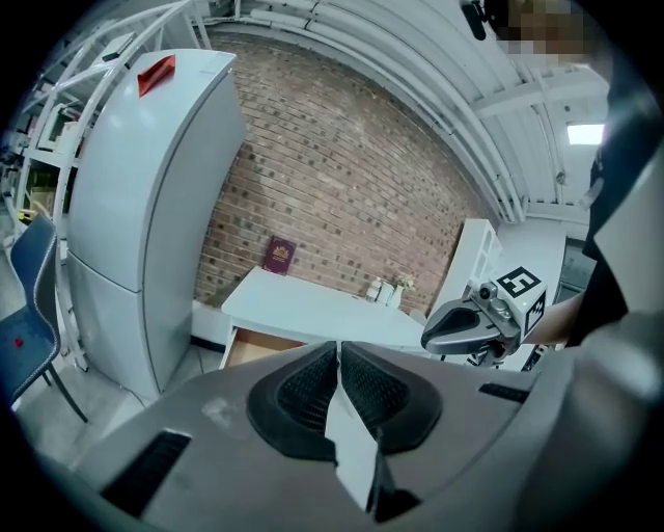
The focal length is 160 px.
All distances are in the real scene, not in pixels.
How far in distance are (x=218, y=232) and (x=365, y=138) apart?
1204 mm

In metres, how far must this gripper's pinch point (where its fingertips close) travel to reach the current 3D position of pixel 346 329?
0.566

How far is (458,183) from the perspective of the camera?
53.49 inches

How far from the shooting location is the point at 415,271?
54.74 inches

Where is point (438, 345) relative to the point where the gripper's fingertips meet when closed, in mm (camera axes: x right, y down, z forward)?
(126, 50, 58)

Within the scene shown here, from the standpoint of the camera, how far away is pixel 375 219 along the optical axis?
1.136m

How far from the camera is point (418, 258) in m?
1.364

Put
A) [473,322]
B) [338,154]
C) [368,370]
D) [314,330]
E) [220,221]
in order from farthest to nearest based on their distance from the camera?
[338,154], [220,221], [314,330], [473,322], [368,370]

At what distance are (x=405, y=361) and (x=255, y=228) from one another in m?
1.020

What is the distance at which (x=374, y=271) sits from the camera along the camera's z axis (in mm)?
1236

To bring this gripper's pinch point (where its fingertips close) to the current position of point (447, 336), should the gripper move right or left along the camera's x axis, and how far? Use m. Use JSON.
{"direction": "right", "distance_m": 0.141}

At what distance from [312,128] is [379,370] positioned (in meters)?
1.250

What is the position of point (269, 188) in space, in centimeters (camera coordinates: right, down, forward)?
(-40.2, -47.1, 86.8)

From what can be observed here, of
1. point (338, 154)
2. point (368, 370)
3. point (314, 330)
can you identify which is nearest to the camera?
point (368, 370)

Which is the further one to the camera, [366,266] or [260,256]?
[366,266]

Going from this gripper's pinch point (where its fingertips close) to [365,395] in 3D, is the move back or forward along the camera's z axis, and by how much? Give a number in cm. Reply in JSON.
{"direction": "back", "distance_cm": 3.9}

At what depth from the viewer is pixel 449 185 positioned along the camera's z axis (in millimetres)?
1319

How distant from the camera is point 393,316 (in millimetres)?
1058

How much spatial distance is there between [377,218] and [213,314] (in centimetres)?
136.7

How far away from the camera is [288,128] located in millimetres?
802

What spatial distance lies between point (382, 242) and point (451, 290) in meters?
0.953

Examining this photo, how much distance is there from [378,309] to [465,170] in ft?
6.256

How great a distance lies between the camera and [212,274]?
2.842 feet

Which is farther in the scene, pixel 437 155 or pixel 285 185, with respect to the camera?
pixel 437 155

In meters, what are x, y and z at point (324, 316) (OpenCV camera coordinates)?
(-0.047, 0.229, 0.680)

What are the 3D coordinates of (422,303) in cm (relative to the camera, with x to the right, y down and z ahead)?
(94.6, 41.7, 153.6)

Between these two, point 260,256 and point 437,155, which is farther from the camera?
point 437,155
